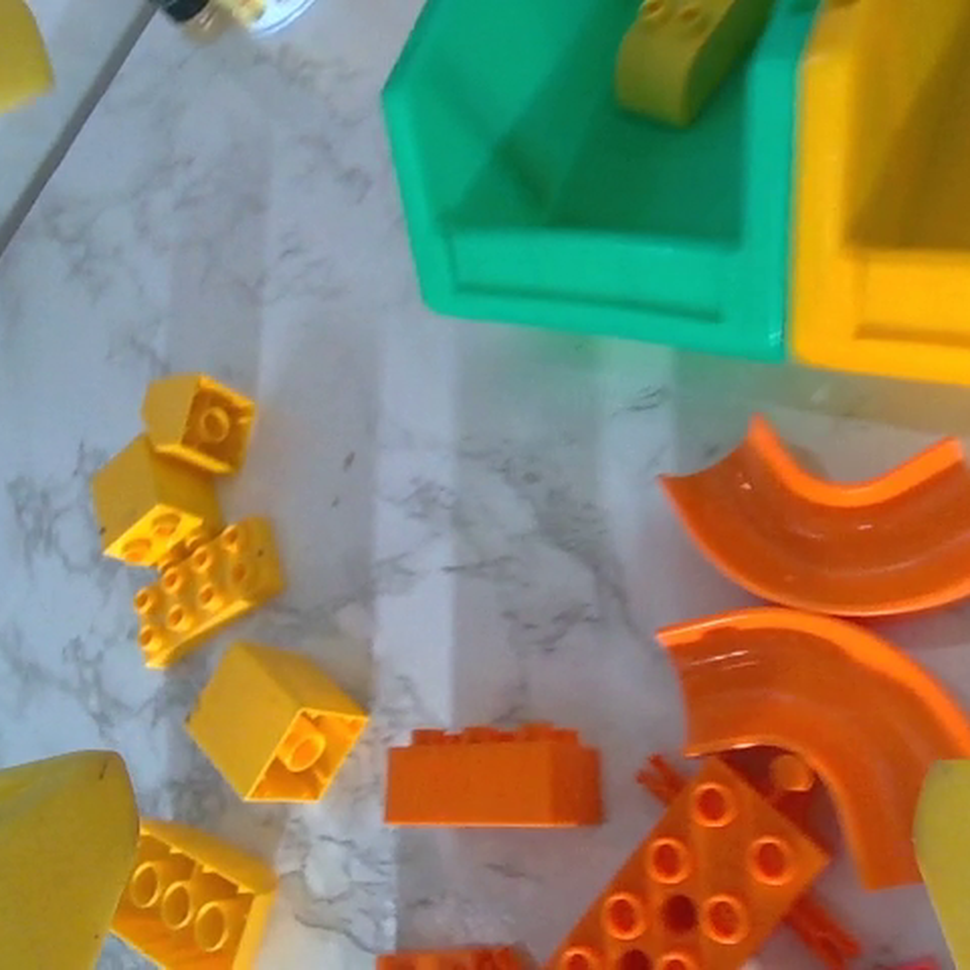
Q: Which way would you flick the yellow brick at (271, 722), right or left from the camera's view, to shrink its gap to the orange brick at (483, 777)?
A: right
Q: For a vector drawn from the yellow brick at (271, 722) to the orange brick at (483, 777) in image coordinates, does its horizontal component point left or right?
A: right
